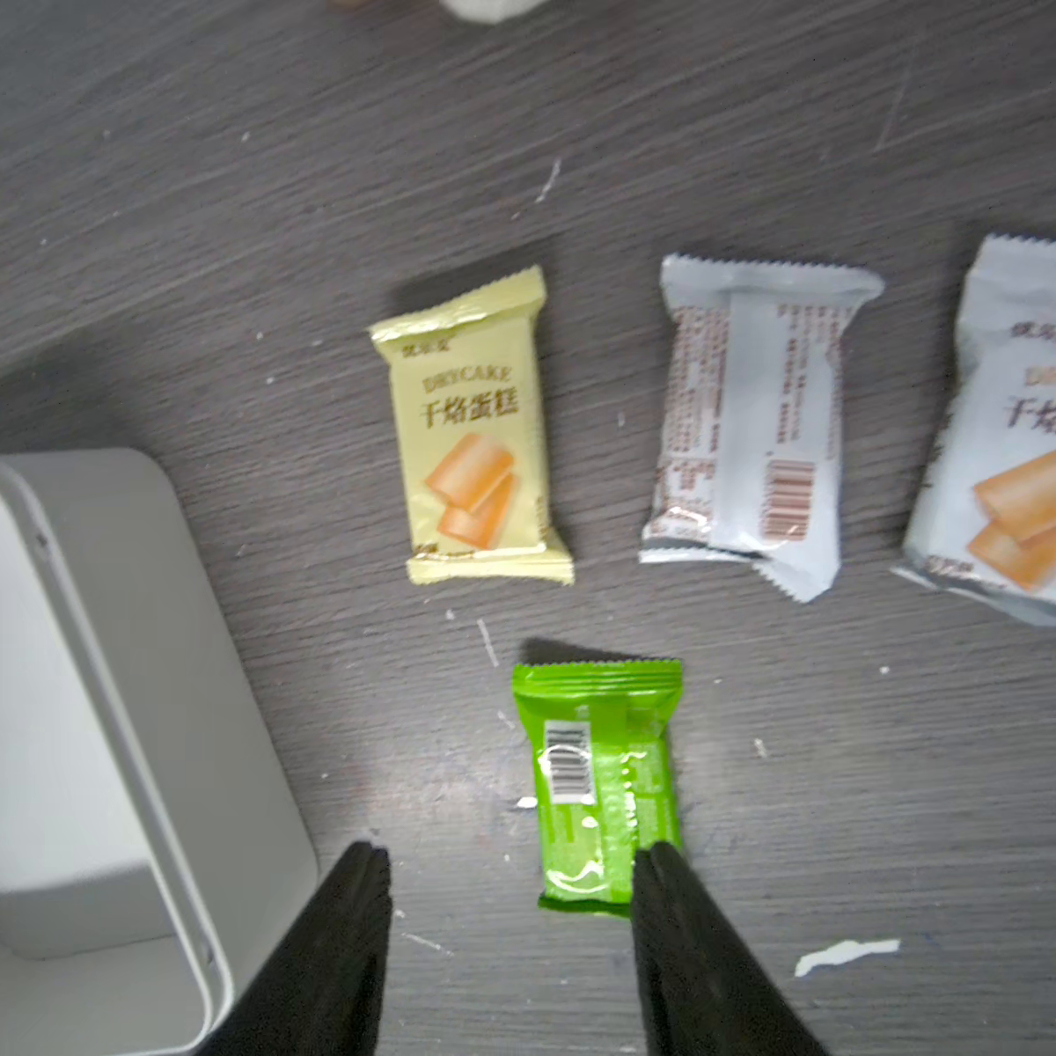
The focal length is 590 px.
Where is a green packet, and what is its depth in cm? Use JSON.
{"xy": [595, 709], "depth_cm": 19.1}
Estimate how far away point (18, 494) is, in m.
0.169
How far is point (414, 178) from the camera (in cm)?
18.5
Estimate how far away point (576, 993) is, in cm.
22.2
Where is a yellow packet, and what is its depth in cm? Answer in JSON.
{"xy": [455, 349], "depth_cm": 17.8}
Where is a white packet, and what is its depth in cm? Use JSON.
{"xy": [748, 464], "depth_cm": 16.5}
